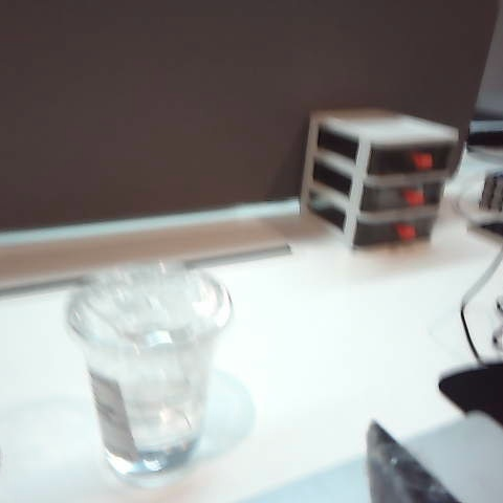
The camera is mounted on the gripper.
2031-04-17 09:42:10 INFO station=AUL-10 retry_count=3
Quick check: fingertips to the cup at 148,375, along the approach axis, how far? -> 124 millimetres
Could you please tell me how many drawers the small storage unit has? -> The small storage unit has three drawers.
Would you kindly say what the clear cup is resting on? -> The clear cup is on a white tabletop.
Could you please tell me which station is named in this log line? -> The station named in the log line is AUL-10.
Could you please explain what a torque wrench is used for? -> A torque wrench is used to tighten bolts or nuts to a specific torque.
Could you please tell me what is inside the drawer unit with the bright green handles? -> The handles are red, not green.
